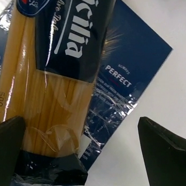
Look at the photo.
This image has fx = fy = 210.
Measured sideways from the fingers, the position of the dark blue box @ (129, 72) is four centimetres right.
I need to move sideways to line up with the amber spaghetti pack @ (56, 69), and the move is two centimetres left.
